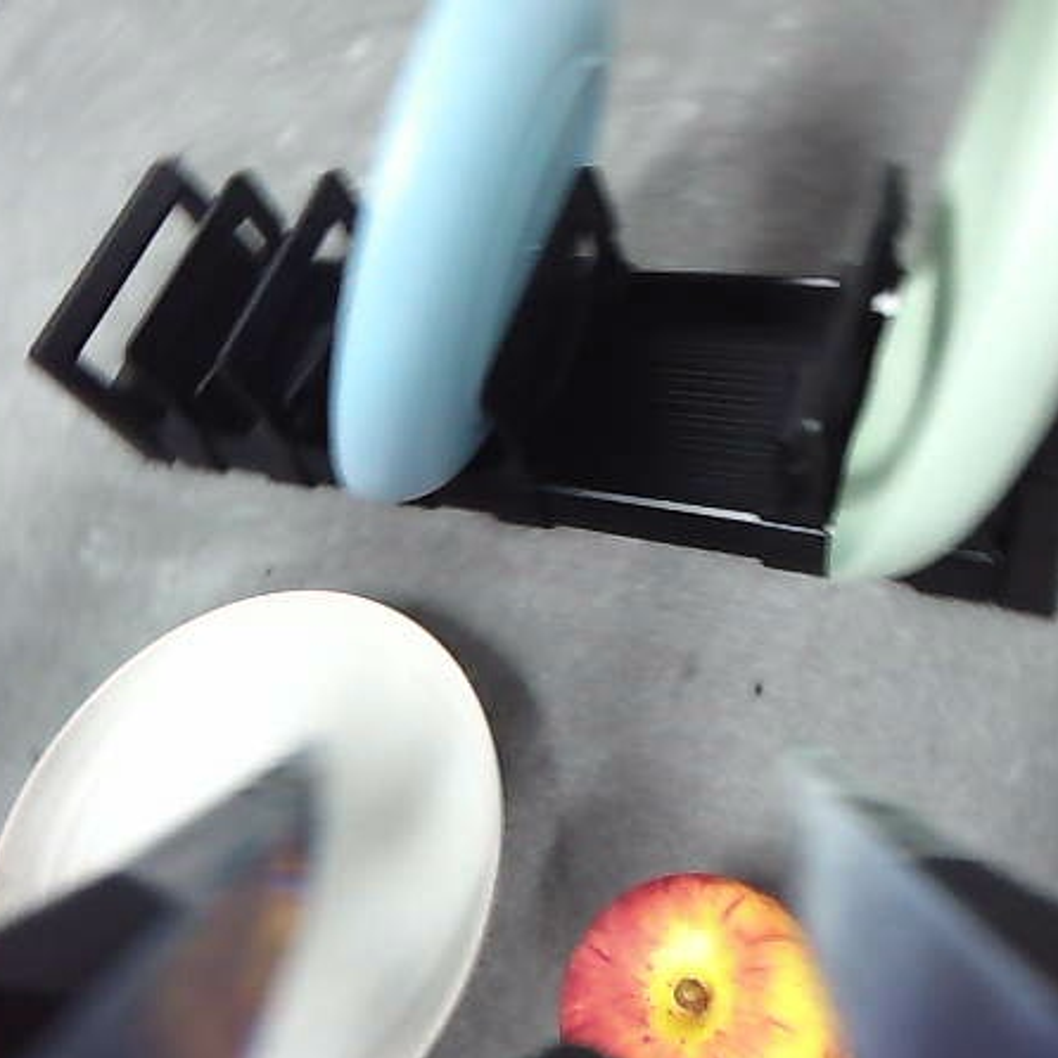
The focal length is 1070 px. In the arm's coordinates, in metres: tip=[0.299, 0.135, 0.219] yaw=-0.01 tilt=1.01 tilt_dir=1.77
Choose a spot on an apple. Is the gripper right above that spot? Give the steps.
Apple: at (703, 1009)
Where the gripper would land: (742, 1022)
Error right in the picture ≈ -0.009 m
Error up in the picture ≈ 0.004 m
Picture right, in the arm's axes = (cos(yaw), sin(yaw)) = (cos(-0.01), sin(-0.01)) = (1.000, -0.010)
Picture up, in the arm's axes = (-sin(yaw), cos(yaw)) = (0.010, 1.000)
Move = error right · picture right + error up · picture up = -0.009 · (1.000, -0.010) + 0.004 · (0.010, 1.000) = (-0.009, 0.004) m
Goal = tip + move = (0.299, 0.135) + (-0.009, 0.004) = (0.290, 0.139) m
Length of the move = √((-0.009)² + 0.004²) = 0.010 m
Lined up (within 0.02 m)? 0.010 < 0.02, so yes
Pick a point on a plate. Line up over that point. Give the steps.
Plate: at (359, 736)
Where the gripper would land: (742, 1022)
Error right in the picture ≈ -0.137 m
Error up in the picture ≈ 0.115 m
Picture right, in the arm's axes = (cos(yaw), sin(yaw)) = (cos(-0.01), sin(-0.01)) = (1.000, -0.010)
Picture up, in the arm's axes = (-sin(yaw), cos(yaw)) = (0.010, 1.000)
Move = error right · picture right + error up · picture up = -0.137 · (1.000, -0.010) + 0.115 · (0.010, 1.000) = (-0.136, 0.116) m
Goal = tip + move = (0.299, 0.135) + (-0.136, 0.116) = (0.163, 0.251) m
Length of the move = √((-0.136)² + 0.116²) = 0.179 m
Lined up before the move (within 0.02 m)? 0.179 ≥ 0.02, so no
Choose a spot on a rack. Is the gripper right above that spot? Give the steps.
Rack: at (703, 404)
Where the gripper would land: (742, 1022)
Error right in the picture ≈ 0.000 m
Error up in the picture ≈ 0.229 m
Picture right, in the arm's axes = (cos(yaw), sin(yaw)) = (cos(-0.01), sin(-0.01)) = (1.000, -0.010)
Picture up, in the arm's axes = (-sin(yaw), cos(yaw)) = (0.010, 1.000)
Move = error right · picture right + error up · picture up = 0.000 · (1.000, -0.010) + 0.229 · (0.010, 1.000) = (0.002, 0.229) m
Goal = tip + move = (0.299, 0.135) + (0.002, 0.229) = (0.301, 0.364) m
Length of the move = √(0.002² + 0.229²) = 0.229 m
Lined up (within 0.02 m)? 0.229 ≥ 0.02, so no
